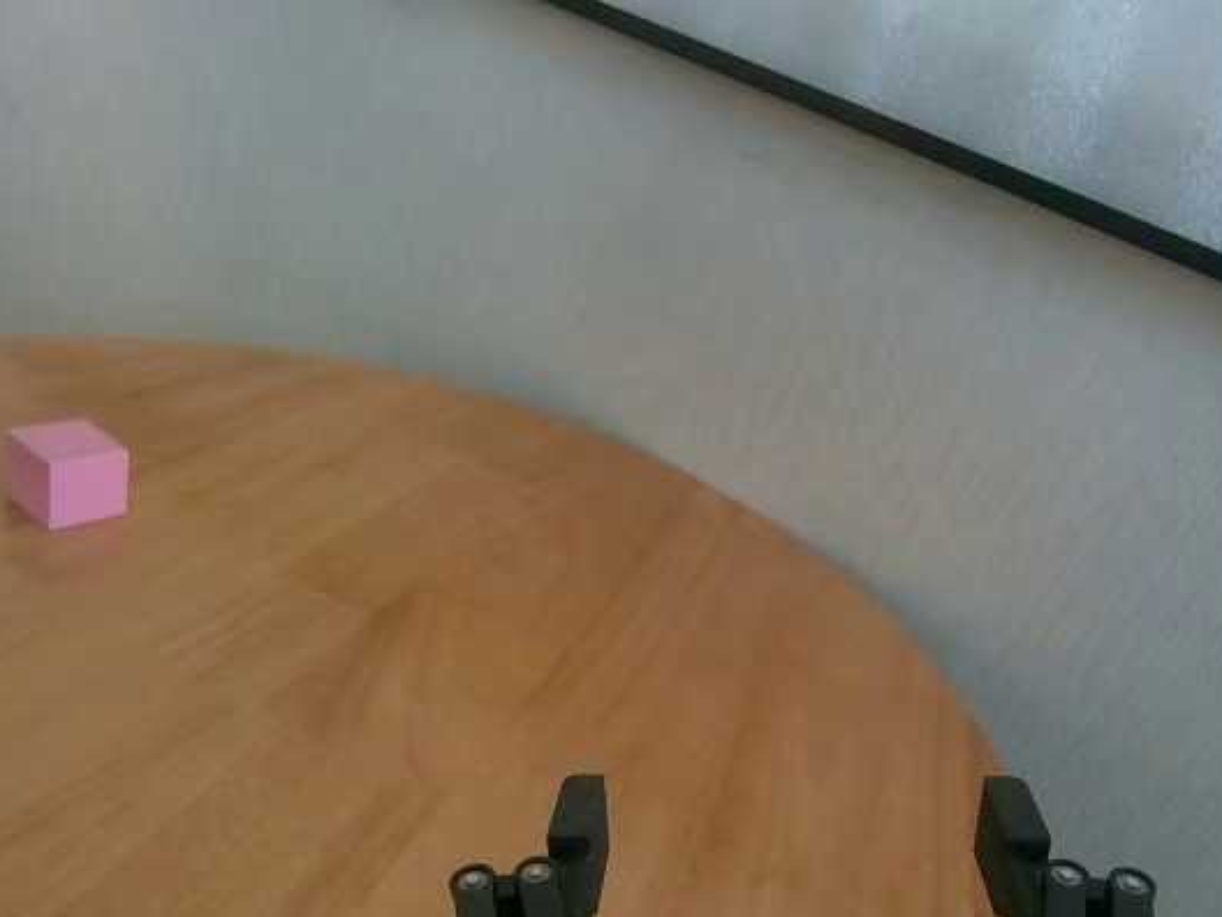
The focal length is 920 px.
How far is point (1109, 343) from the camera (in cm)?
48.7
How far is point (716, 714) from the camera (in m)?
0.408
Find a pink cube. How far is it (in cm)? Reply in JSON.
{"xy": [68, 468], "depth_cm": 35.4}
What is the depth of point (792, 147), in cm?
53.4
